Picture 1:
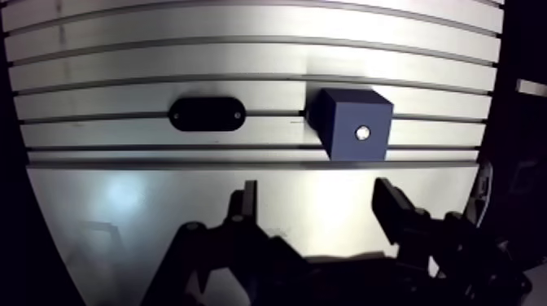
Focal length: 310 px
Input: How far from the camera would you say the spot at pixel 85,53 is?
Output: Around 37.1 centimeters
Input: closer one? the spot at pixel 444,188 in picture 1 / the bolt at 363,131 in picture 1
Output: The bolt at 363,131 in picture 1
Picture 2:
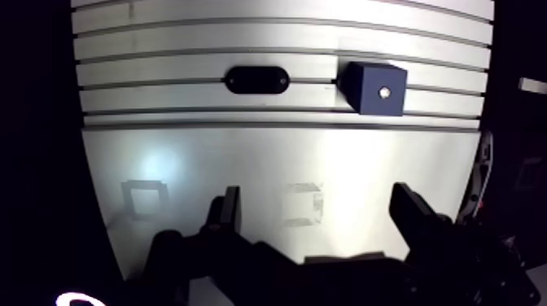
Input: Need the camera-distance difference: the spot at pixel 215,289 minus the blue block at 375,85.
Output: Around 24.6 centimeters
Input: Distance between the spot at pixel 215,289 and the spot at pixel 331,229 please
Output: Around 30.8 centimeters
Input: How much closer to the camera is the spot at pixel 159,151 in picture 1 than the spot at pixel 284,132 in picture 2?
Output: 8.9 centimeters
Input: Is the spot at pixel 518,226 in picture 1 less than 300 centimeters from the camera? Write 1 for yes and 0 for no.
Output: 1
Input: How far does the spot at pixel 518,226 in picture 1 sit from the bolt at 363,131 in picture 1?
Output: Around 252.8 centimeters
